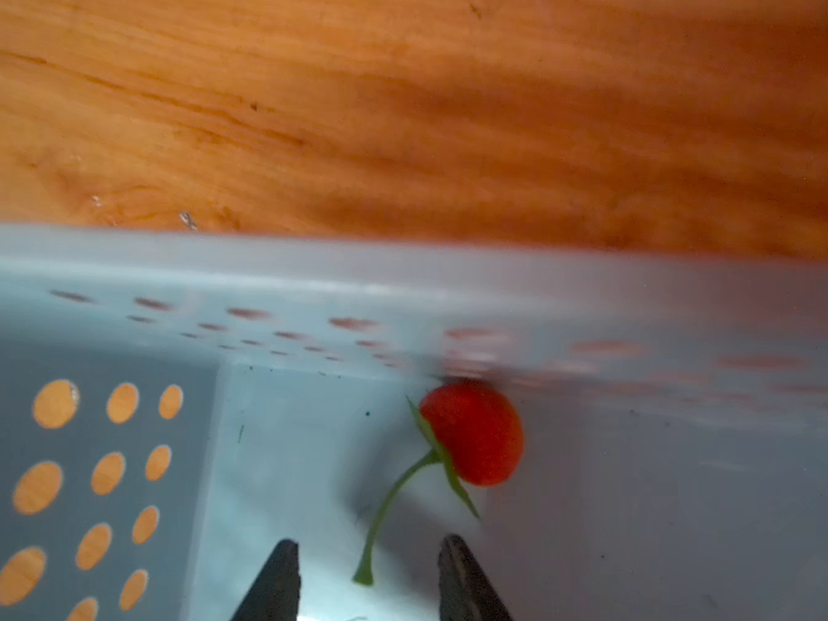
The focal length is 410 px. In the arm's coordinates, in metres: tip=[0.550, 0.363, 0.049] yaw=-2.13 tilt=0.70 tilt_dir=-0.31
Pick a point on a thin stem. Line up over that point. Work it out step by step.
Thin stem: pixel (393, 502)
Spot straight below the gripper: (391, 539)
Offset right in the picture ≈ 0.001 m
Offset up in the picture ≈ 0.009 m
Picture right, in the arm's axes = (cos(yaw), sin(yaw)) = (cos(-2.13), sin(-2.13)) = (-0.531, -0.848)
Picture up, in the arm's axes = (-sin(yaw), cos(yaw)) = (0.848, -0.531)
Move = offset right × picture right + offset up × picture up = 0.001 × (-0.531, -0.848) + 0.009 × (0.848, -0.531) = (0.007, -0.006) m
New position = tip + move = (0.550, 0.363) + (0.007, -0.006) = (0.557, 0.357) m
Distance to move = √(0.007² + (-0.006)²) = 0.009 m
Lined up already (within 0.02 m)? 0.009 < 0.02, so yes
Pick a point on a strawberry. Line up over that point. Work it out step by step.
Strawberry: pixel (476, 434)
Spot straight below the gripper: (391, 539)
Offset right in the picture ≈ 0.024 m
Offset up in the picture ≈ 0.027 m
Picture right, in the arm's axes = (cos(yaw), sin(yaw)) = (cos(-2.13), sin(-2.13)) = (-0.531, -0.848)
Picture up, in the arm's axes = (-sin(yaw), cos(yaw)) = (0.848, -0.531)
Move = offset right × picture right + offset up × picture up = 0.024 × (-0.531, -0.848) + 0.027 × (0.848, -0.531) = (0.010, -0.035) m
New position = tip + move = (0.550, 0.363) + (0.010, -0.035) = (0.560, 0.328) m
Distance to move = √(0.010² + (-0.035)²) = 0.036 m
Lined up already (within 0.02 m)? 0.036 ≥ 0.02, so no
